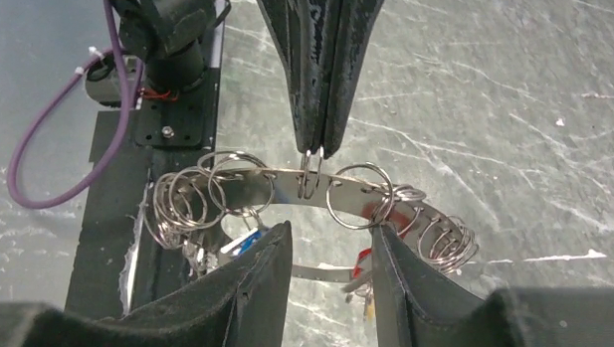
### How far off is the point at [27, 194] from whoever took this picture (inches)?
18.0 in from the camera.

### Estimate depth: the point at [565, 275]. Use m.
0.437 m, roughly.

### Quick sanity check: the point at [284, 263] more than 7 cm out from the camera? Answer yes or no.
yes

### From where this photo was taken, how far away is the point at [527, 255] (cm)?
Maybe 44.7 cm.

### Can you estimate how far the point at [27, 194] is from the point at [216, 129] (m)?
0.196 m or so.

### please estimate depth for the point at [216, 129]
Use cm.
Maybe 50.7 cm.

